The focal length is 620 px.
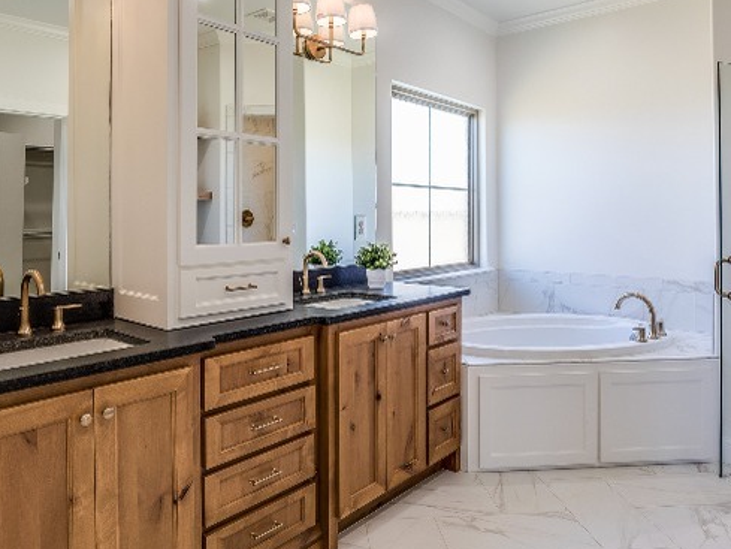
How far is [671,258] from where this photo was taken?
3.92m

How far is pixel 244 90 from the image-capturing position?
220cm

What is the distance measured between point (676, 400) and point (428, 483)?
1.31 m

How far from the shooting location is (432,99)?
3.98m

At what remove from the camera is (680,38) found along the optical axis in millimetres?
3779

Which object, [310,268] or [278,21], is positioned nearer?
[278,21]

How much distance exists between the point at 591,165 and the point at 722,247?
1.33m

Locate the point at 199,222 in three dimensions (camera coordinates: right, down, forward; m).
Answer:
(-0.55, -0.17, 2.04)

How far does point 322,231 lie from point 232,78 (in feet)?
3.54

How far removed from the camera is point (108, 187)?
6.97ft

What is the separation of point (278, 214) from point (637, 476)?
2121mm

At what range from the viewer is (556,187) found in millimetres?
4331

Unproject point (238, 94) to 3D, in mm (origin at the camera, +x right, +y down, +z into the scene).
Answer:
(-452, -637, 2174)

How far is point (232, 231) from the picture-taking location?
85.5 inches

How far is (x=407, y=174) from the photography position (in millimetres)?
3883

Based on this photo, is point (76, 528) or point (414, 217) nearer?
point (76, 528)

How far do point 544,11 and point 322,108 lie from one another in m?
2.03

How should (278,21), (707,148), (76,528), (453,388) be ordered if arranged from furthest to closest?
(707,148) > (453,388) > (278,21) > (76,528)

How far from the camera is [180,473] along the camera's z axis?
1.72 m

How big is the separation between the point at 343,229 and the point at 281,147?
0.95 meters

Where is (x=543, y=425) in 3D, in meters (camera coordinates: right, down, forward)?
(0.86, 0.73, 3.07)

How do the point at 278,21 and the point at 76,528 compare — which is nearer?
the point at 76,528

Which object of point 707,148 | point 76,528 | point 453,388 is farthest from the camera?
point 707,148
